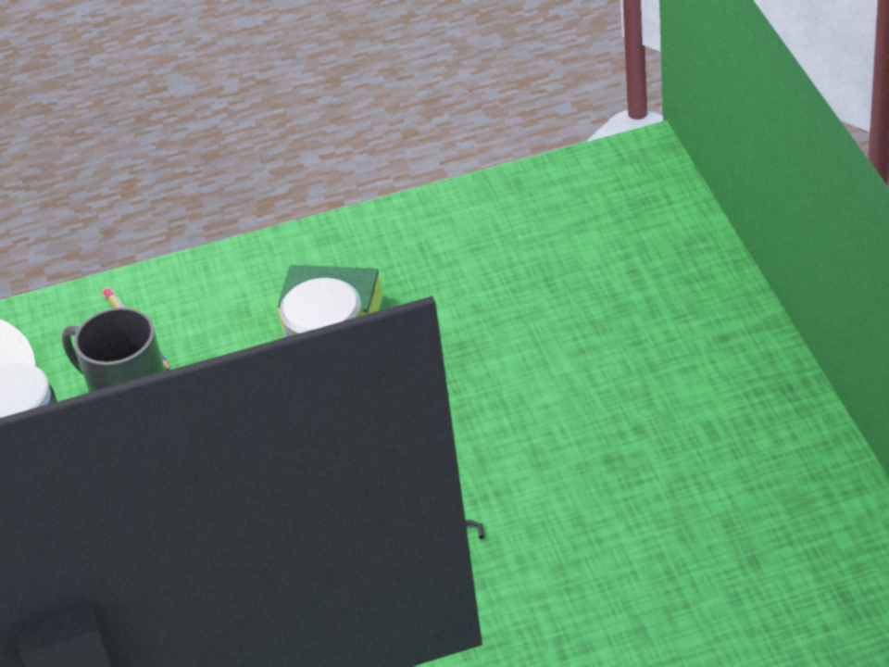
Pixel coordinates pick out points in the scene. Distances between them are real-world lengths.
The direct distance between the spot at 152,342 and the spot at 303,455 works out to 0.52 meters.
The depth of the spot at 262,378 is 1.38 meters.
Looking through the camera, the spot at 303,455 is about 1.44 meters away.
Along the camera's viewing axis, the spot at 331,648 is 1.59 meters out.
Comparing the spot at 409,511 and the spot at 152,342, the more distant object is the spot at 152,342.
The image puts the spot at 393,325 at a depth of 1.39 meters.
